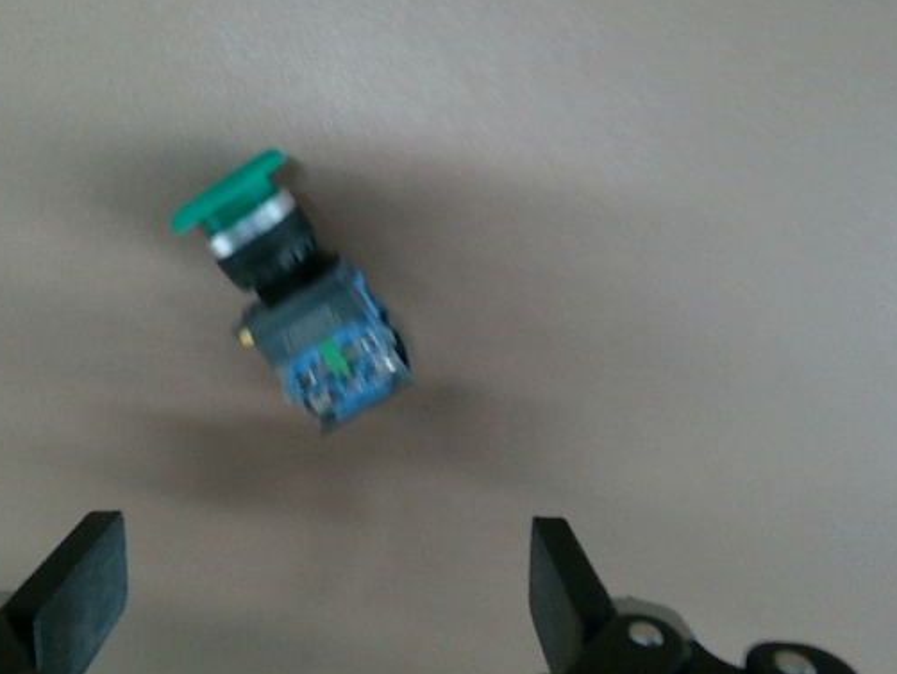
Q: Could you work out the full three-part move from my fingertips to the button at <295, 297>? Answer in a sentence.
A: I can touch the button at <295, 297> with my fingertips by moving 1.3 centimeters to the left, 5.1 centimeters up and 4.0 centimeters forward.
